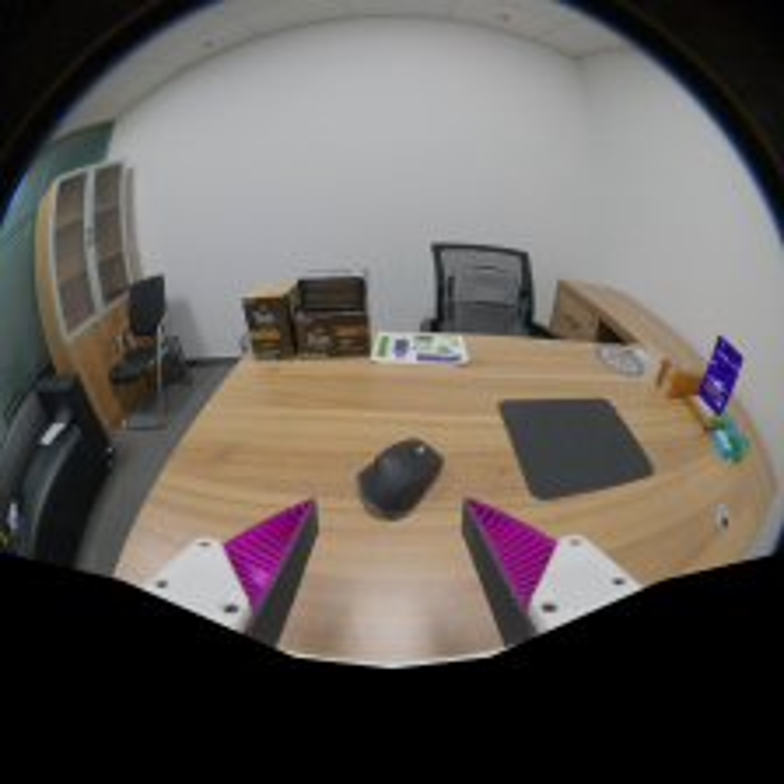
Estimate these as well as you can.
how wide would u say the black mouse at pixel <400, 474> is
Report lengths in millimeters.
Approx. 64 mm
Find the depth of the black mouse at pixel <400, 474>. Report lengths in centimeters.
Approx. 33.1 cm
